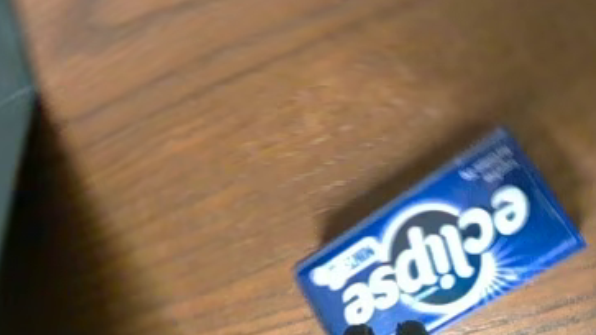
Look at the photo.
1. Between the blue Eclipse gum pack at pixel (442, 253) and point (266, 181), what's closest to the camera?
The blue Eclipse gum pack at pixel (442, 253)
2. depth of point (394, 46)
17.0 centimeters
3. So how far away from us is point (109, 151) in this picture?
22.3 centimeters
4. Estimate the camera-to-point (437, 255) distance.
14.3 centimeters
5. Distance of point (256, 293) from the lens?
19.4 centimeters
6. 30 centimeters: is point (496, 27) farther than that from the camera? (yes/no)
No
